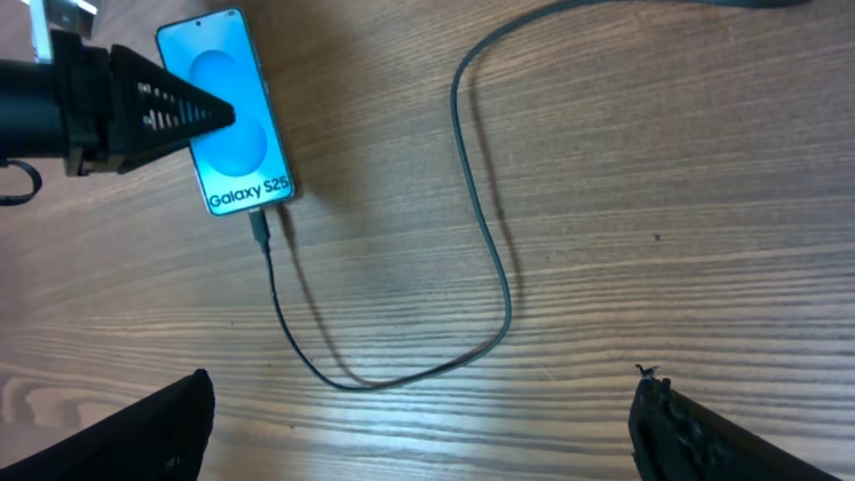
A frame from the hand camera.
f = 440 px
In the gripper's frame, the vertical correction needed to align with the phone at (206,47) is 68 millimetres up.
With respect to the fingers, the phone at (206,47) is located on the left.
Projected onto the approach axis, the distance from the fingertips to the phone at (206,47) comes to 276 millimetres.
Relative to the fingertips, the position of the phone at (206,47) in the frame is higher.
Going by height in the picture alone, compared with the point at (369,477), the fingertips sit higher.
